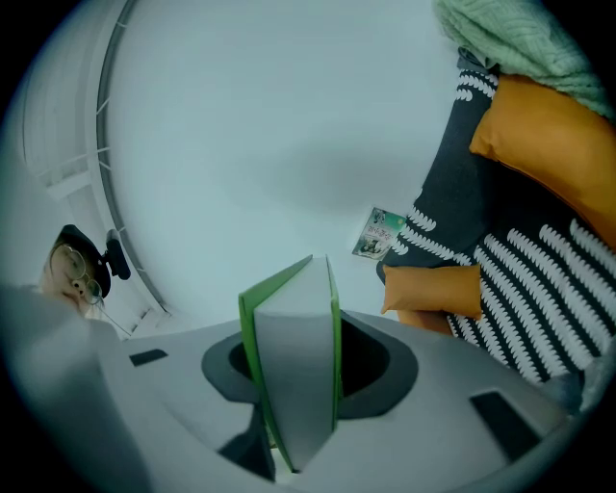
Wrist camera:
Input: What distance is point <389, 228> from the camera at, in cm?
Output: That's 51.4 centimetres.
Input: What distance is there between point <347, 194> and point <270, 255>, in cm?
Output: Roughly 44.6 centimetres.
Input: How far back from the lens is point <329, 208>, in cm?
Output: That's 52.3 centimetres.
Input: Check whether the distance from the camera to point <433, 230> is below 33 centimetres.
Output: no
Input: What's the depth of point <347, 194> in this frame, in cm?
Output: Point <347, 194> sits about 48.6 centimetres away.
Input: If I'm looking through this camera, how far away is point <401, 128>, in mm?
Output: About 338 millimetres.
